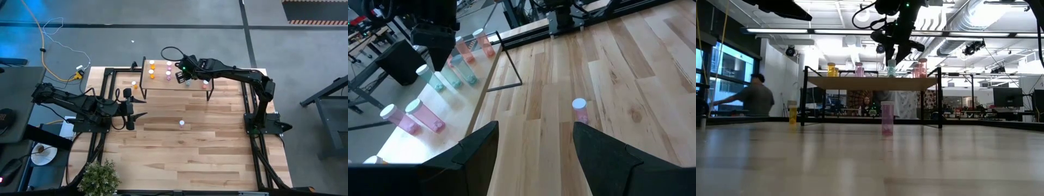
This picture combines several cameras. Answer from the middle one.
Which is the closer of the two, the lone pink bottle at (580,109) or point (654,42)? the lone pink bottle at (580,109)
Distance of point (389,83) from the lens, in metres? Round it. 3.46m
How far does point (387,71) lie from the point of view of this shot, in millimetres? 2898mm
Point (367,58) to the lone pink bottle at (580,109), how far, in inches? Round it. 172in
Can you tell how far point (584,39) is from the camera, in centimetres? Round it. 59cm
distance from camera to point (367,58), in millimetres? 3322mm
